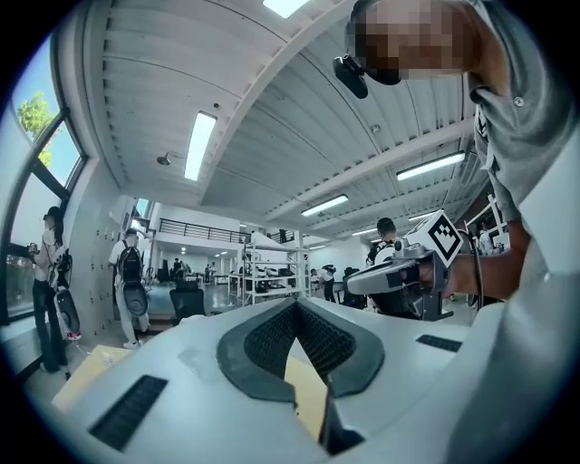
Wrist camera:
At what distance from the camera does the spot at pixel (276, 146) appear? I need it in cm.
176.8
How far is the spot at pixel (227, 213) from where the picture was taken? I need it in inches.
133.9
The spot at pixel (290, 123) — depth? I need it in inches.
56.2
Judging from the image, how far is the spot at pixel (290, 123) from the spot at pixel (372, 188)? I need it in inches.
93.2
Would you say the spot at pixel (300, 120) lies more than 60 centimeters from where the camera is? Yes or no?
Yes.
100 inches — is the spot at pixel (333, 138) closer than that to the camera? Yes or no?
Yes.
